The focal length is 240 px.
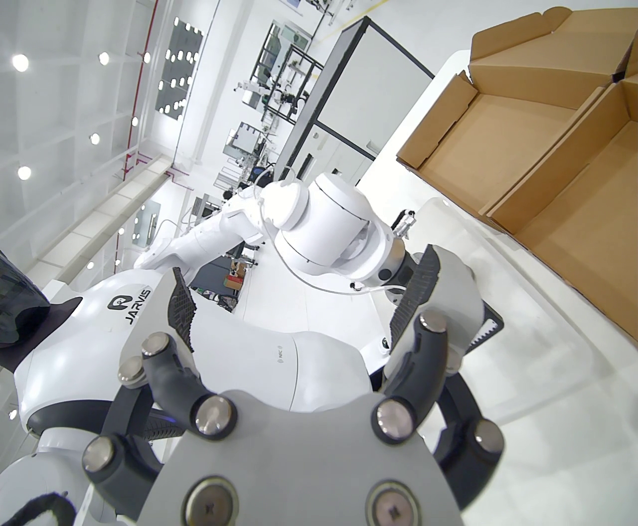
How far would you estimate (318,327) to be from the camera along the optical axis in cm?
234.3

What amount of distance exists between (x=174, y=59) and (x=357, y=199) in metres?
6.906

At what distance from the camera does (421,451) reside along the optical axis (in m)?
0.051

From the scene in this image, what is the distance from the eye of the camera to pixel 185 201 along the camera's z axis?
6112 mm

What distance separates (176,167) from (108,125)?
64.52 inches

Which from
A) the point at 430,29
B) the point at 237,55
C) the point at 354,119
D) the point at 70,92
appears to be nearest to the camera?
the point at 354,119

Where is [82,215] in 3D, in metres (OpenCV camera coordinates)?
(-4.714, -0.848, 4.969)

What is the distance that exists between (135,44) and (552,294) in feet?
23.135

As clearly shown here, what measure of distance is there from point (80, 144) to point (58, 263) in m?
2.261

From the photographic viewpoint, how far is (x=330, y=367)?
0.502 metres

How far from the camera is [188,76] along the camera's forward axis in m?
5.152

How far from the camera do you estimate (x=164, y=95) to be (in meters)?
5.357

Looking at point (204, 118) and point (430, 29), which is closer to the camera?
point (430, 29)

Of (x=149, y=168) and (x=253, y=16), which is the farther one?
(x=149, y=168)

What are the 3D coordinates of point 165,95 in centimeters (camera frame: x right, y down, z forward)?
(-318.6, -367.1, 535.9)

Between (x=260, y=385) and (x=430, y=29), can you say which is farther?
(x=430, y=29)

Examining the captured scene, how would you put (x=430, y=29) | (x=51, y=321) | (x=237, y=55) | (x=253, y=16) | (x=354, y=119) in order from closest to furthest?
1. (x=51, y=321)
2. (x=354, y=119)
3. (x=430, y=29)
4. (x=253, y=16)
5. (x=237, y=55)

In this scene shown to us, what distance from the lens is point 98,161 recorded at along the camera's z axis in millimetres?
4928

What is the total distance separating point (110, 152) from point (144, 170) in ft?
2.567

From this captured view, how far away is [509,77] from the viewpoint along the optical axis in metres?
0.389

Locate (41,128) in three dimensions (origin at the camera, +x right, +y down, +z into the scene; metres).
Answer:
(-4.113, -1.991, 3.466)

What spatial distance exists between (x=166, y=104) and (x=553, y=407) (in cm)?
729.3

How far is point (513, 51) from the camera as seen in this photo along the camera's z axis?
41.7 centimetres
